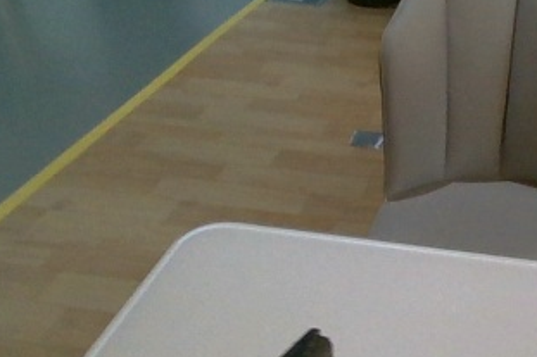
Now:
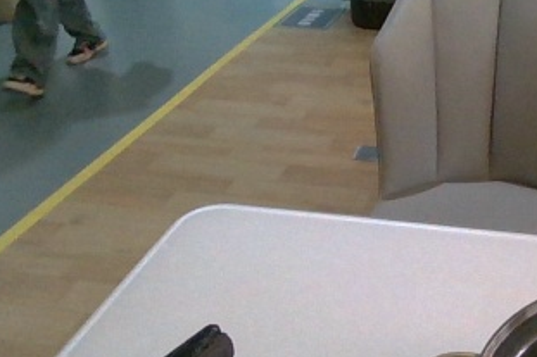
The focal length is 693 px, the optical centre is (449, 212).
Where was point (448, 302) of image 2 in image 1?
[482, 346]
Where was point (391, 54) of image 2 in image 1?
[401, 47]
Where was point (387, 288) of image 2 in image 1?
[414, 328]
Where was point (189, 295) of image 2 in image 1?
[192, 334]
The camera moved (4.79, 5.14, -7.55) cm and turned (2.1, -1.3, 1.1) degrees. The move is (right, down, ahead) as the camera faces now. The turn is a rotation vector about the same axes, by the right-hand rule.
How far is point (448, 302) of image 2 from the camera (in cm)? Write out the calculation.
In image 1: (482, 346)
Lens distortion: small
Without the rotation = (482, 346) rotated by (-2.1, 1.3, -1.1) degrees = (501, 372)
Disparity in y = 372 - 302 = 70 px
Pixels from centre = 372 - 212 = 160 px
Depth = (focal length * move down - pixels from centre * move ahead) / disparity = (693 * 5.14 - 160 * (-7.55)) / 70 = (3562.02 - (-1208)) / 70 = 4770.02 / 70 = 68.1 cm
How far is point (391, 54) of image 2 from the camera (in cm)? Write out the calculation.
In image 1: (401, 47)
Lens distortion: small
Without the rotation = (401, 47) rotated by (-2.1, 1.3, -1.1) degrees = (414, 75)
Disparity in x = 414 - 391 = 23 px
Pixels from centre = 414 - 449 = -35 px
Depth = (focal length * move right - pixels from centre * move ahead) / disparity = (693 * 4.79 - (-35) * (-7.55)) / 23 = (3319.47 - 264.25) / 23 = 3055.22 / 23 = 132.8 cm
